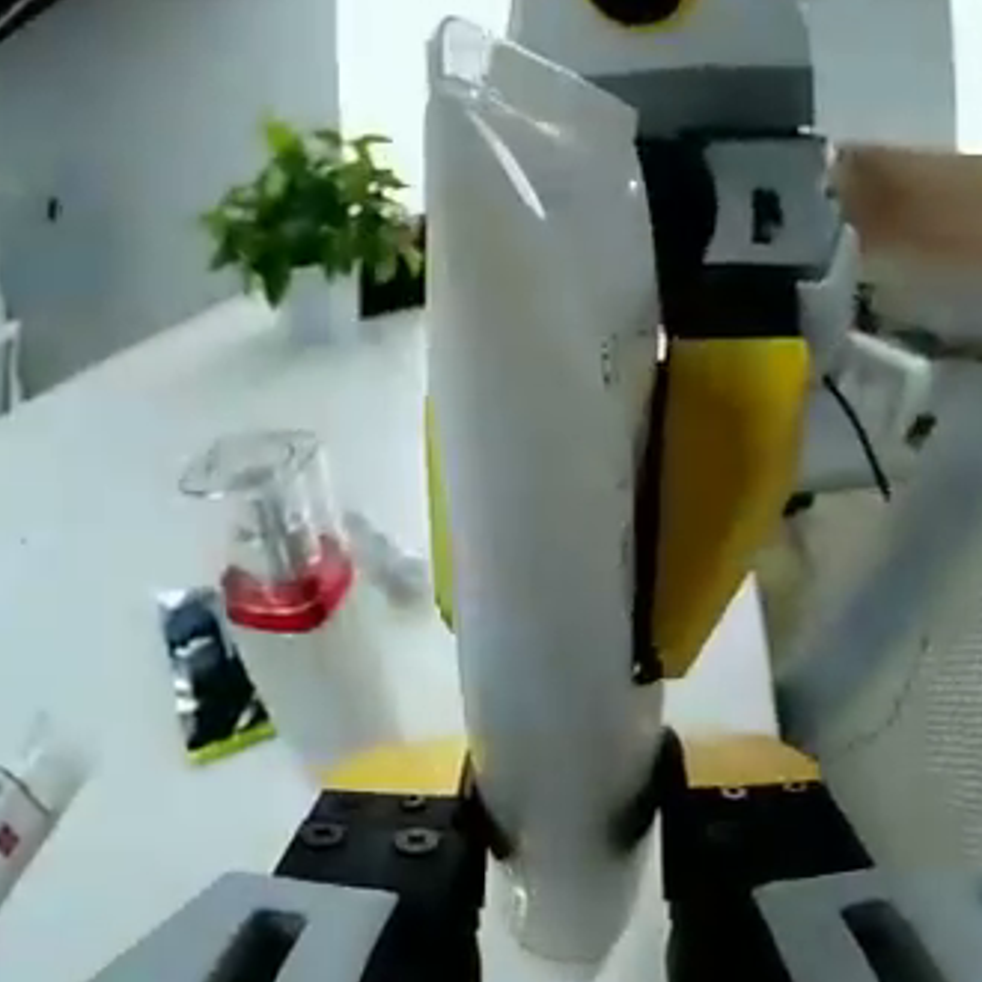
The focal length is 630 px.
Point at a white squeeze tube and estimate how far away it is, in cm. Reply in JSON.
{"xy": [543, 302], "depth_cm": 5.7}
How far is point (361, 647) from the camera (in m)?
0.190
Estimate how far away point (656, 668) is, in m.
0.073
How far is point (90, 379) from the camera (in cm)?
93.7
